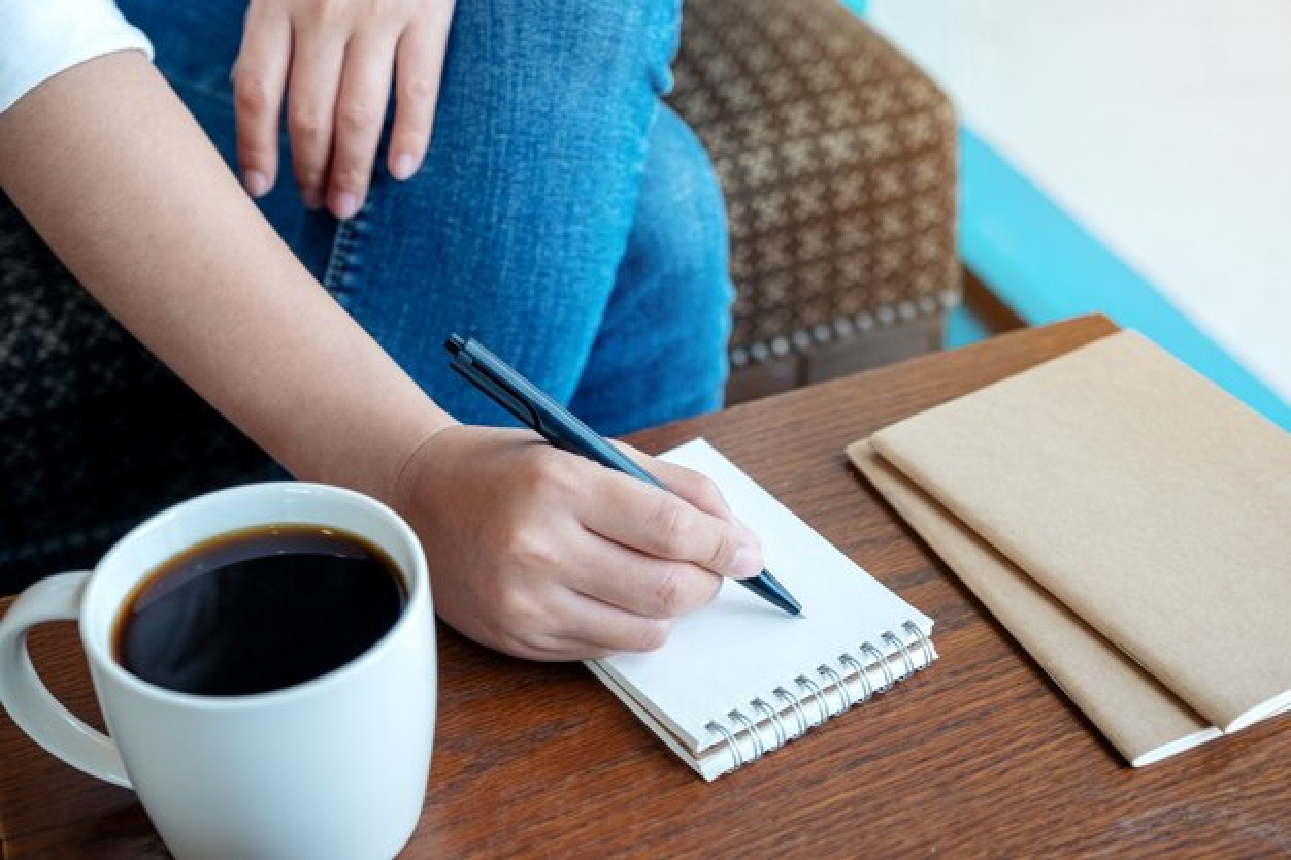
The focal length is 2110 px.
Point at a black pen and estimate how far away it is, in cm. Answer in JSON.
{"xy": [568, 434], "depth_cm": 67.6}
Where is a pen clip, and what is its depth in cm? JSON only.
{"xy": [495, 388], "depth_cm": 66.1}
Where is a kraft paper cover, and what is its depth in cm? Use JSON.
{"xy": [1050, 630], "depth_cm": 69.9}
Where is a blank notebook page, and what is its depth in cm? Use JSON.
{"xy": [762, 630], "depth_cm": 69.6}
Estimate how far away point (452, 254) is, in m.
0.83
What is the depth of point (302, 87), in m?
0.81
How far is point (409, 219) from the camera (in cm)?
83.1
